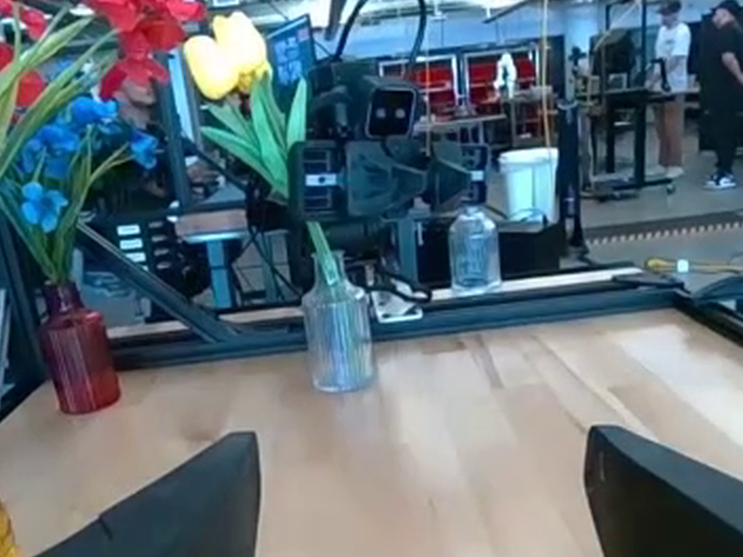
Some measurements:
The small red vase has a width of 61 mm.
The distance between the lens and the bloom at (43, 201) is 673 mm.
